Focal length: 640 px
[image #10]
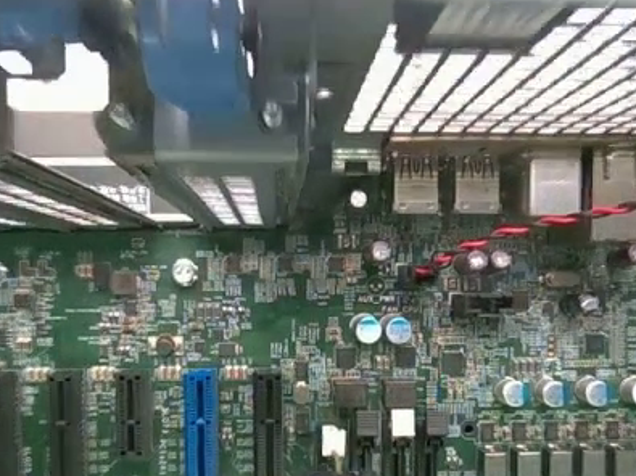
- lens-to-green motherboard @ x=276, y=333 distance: 194 millimeters
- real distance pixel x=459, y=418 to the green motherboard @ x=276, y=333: 64 millimeters
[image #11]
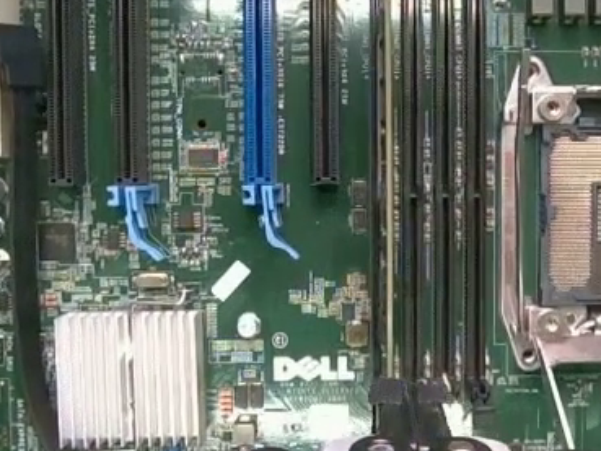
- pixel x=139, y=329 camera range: 209 millimeters
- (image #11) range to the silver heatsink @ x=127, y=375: 210 millimeters
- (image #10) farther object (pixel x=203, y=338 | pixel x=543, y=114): pixel x=203, y=338
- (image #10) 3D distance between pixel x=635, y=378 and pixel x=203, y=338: 135 millimeters
